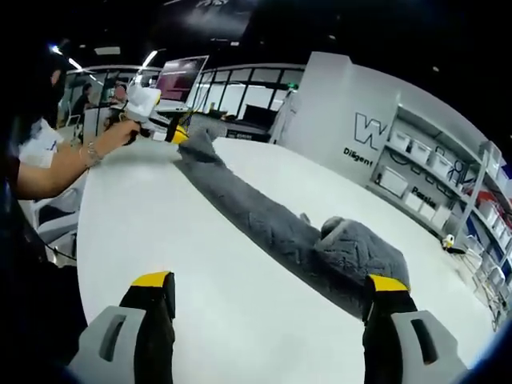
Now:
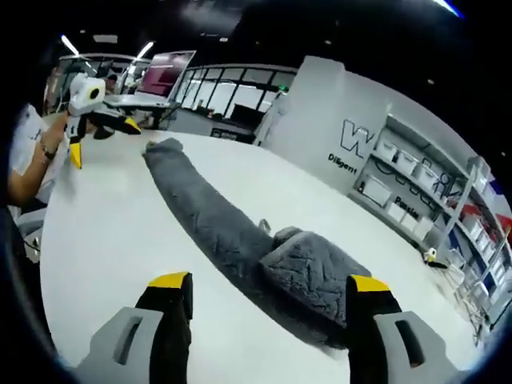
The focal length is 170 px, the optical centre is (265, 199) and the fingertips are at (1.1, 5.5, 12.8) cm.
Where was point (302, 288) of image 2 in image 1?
[352, 266]
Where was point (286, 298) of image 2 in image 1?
[338, 277]
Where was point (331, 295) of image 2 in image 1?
[376, 270]
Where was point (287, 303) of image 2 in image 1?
[339, 281]
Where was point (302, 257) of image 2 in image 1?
[350, 239]
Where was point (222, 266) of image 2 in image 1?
[278, 255]
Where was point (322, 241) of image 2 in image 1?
[362, 226]
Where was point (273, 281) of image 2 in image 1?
[326, 263]
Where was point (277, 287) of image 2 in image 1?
[330, 268]
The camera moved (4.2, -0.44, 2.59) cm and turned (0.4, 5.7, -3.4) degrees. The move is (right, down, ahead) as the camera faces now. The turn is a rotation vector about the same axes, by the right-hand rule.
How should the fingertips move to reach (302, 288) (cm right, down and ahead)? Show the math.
Match in image 1: (352, 266)
Lens distortion: too large to triangulate
Depth ~ 15.0 cm
Right of the camera ~ 3.7 cm
Down from the camera ~ 8.9 cm
From the fingertips = (right, down, depth) - fingertips = (3.7, 8.9, 15.0) - (1.1, 5.5, 12.8) = (2.6, 3.4, 2.2) cm
Between the fingers? no
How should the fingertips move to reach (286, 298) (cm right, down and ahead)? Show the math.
Match in image 1: (338, 277)
Lens distortion: too large to triangulate
Depth ~ 15.7 cm
Right of the camera ~ 2.2 cm
Down from the camera ~ 10.6 cm
From the fingertips = (right, down, depth) - fingertips = (2.2, 10.6, 15.7) - (1.1, 5.5, 12.8) = (1.1, 5.1, 2.9) cm
Between the fingers? no
